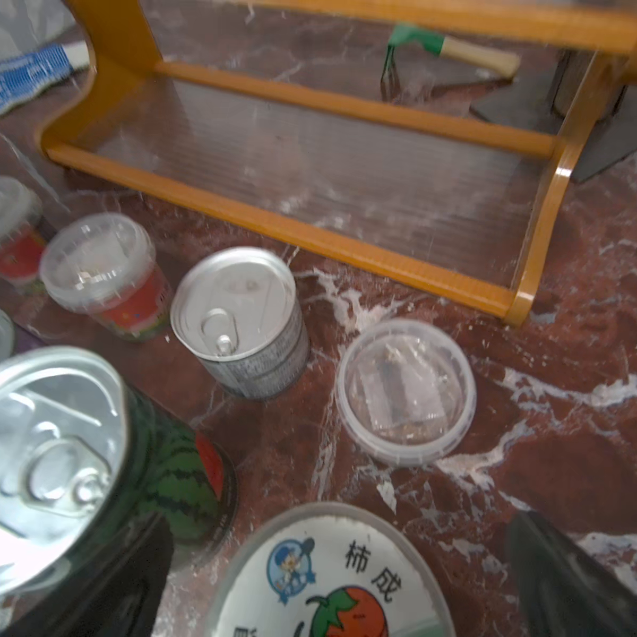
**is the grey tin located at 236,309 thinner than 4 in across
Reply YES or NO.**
YES.

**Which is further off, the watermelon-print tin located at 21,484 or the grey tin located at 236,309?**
The grey tin.

